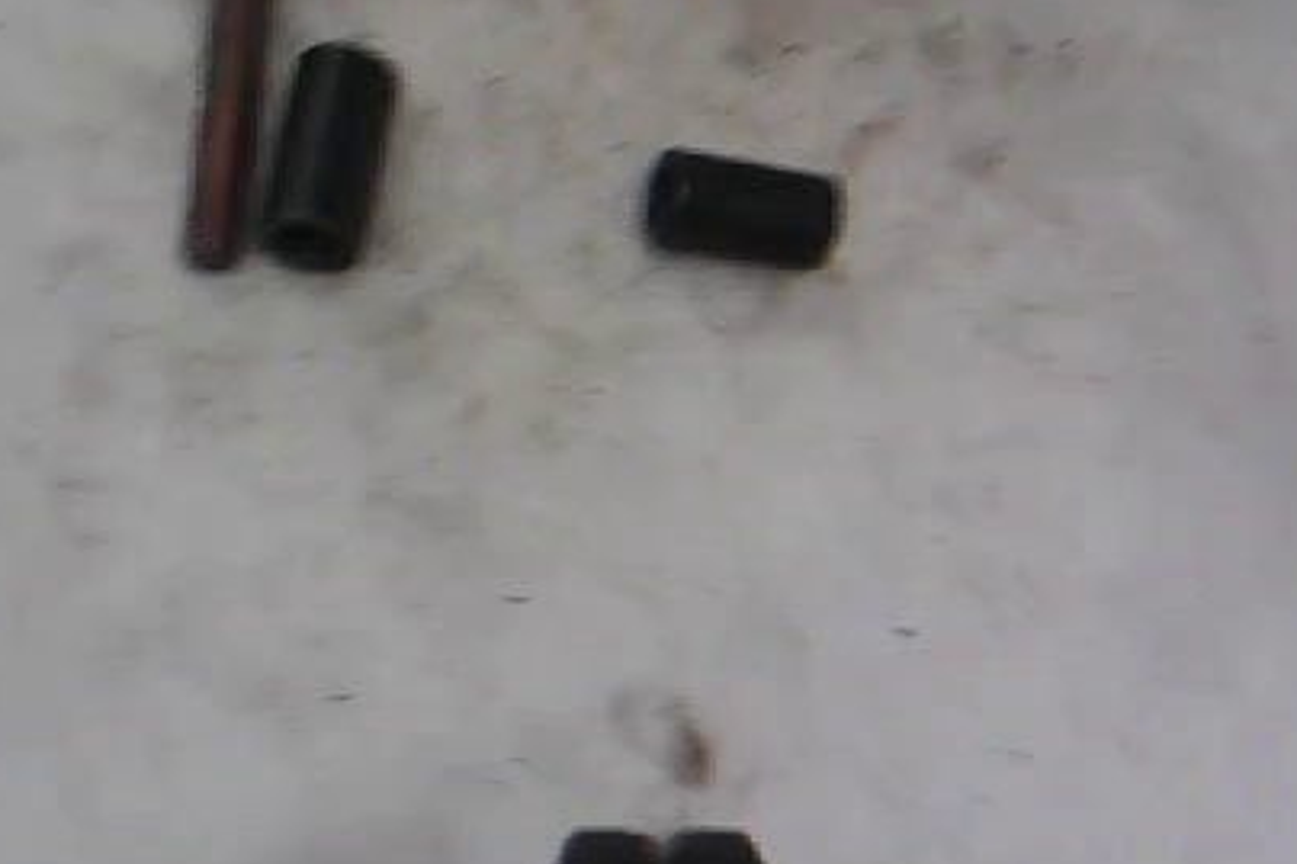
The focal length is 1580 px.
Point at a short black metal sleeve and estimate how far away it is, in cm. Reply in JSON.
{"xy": [319, 191], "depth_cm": 26.1}
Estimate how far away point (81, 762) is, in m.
0.231
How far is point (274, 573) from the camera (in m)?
0.251
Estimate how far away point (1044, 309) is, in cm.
33.0
